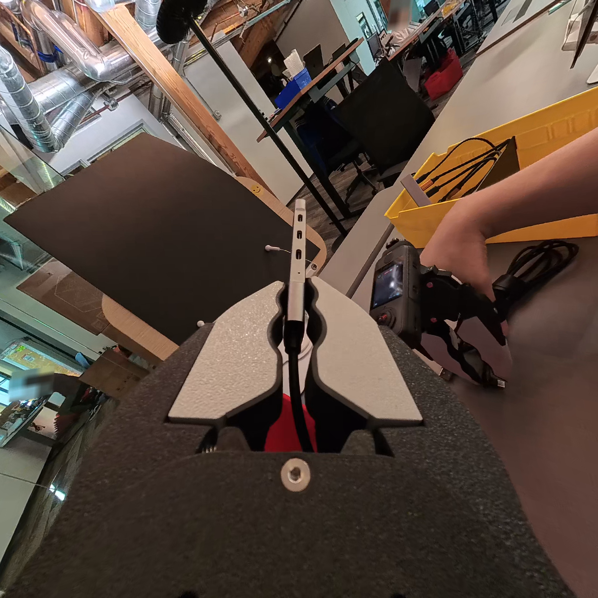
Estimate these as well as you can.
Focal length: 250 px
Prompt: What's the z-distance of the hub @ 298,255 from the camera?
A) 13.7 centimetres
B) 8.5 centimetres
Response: A

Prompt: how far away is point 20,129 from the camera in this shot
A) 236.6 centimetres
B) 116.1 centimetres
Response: A

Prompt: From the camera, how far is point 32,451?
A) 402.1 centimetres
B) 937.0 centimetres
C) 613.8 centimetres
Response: A

